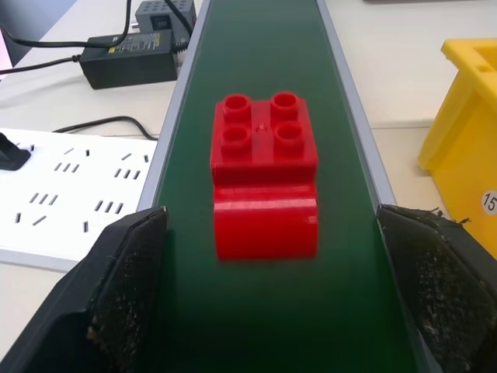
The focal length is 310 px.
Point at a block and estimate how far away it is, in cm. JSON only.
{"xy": [264, 183], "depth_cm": 9.7}
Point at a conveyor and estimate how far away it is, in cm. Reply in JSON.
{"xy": [256, 71], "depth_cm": 17.6}
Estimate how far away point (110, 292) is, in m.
0.06
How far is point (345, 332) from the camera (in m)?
0.08
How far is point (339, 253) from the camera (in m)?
0.10
